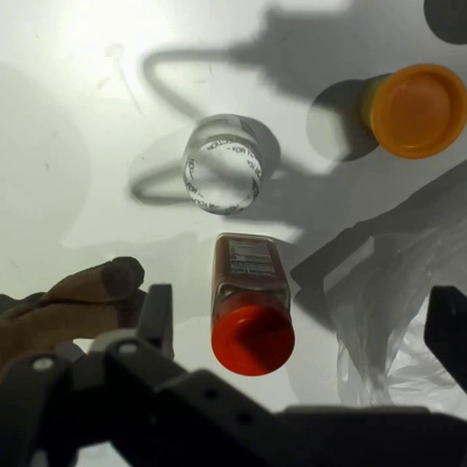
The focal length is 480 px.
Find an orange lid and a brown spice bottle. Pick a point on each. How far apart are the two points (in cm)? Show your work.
Orange lid: at (421, 98), depth ≈ 25.6 cm
Brown spice bottle: at (253, 338), depth ≈ 24.3 cm
Gap across the image ≈ 15.6 cm
Depth gap = 25.6 - 24.3 = 1.3 cm
Straight-line distance = √(gap across the image² + depth gap²) = √(15.6² + 1.3²) = 15.7 cm
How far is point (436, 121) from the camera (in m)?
0.260
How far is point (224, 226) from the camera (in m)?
0.340
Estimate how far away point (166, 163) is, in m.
0.325
